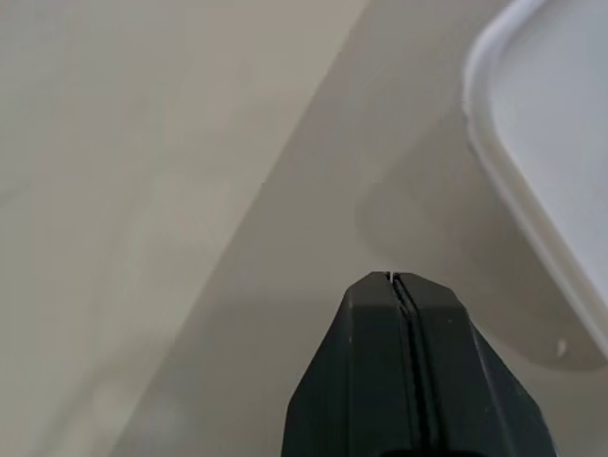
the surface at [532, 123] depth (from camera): 4.0 inches.
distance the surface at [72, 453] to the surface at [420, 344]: 6.2 inches.
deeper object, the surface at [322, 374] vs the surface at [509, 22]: The surface at [509, 22].
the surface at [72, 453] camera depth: 7.1 inches.
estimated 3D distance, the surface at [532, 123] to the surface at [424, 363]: 2.3 inches.
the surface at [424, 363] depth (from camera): 2.6 inches.
